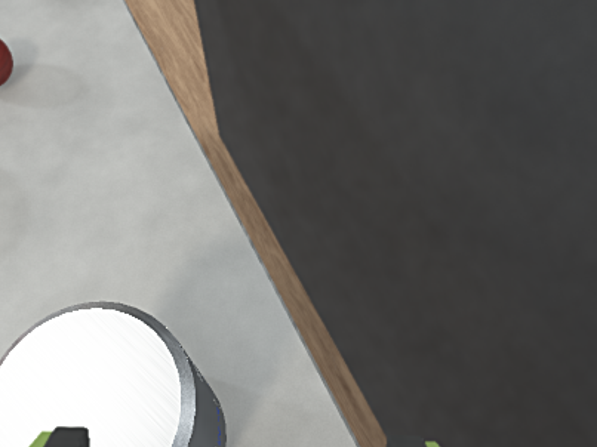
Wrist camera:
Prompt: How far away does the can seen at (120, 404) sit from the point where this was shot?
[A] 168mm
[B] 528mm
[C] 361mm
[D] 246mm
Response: [A] 168mm

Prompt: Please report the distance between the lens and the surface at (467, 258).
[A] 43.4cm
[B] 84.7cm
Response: [A] 43.4cm

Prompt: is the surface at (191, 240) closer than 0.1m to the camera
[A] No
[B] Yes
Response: [A] No

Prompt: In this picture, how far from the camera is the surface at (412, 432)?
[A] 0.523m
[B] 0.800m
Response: [B] 0.800m

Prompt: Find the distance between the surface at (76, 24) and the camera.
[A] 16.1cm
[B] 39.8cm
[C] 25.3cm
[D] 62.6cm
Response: [B] 39.8cm

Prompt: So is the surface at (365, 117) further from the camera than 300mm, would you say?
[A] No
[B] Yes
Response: [B] Yes

